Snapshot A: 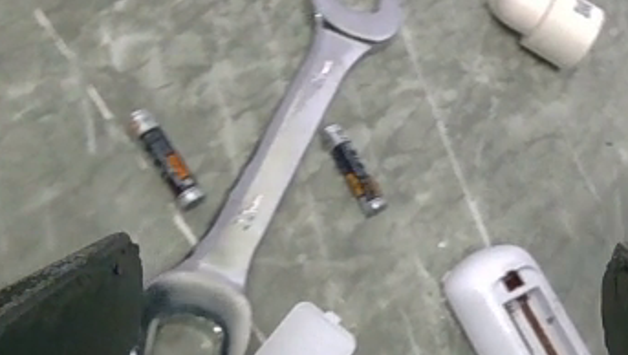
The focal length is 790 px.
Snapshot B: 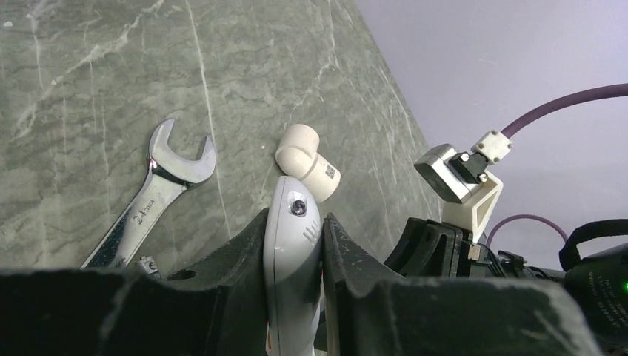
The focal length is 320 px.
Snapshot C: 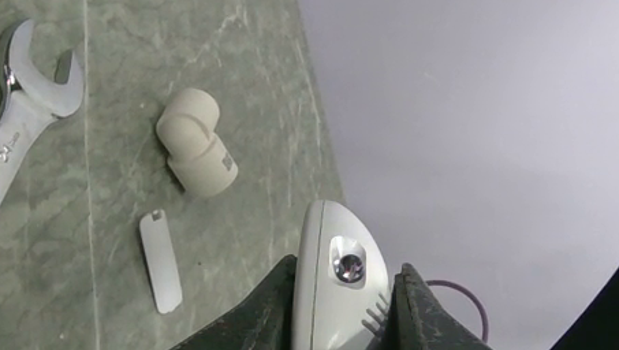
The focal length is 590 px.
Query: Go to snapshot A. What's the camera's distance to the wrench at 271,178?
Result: 12.6 inches.
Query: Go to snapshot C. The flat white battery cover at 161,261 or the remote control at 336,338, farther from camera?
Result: My answer is the flat white battery cover.
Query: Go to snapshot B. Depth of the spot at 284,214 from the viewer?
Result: Close to 4.3 inches.
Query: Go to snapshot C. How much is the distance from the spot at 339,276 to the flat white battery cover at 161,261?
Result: Roughly 10.8 inches in a straight line.
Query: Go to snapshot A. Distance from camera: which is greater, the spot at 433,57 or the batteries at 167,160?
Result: It would be the spot at 433,57.
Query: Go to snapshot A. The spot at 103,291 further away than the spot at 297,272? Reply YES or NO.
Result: NO.
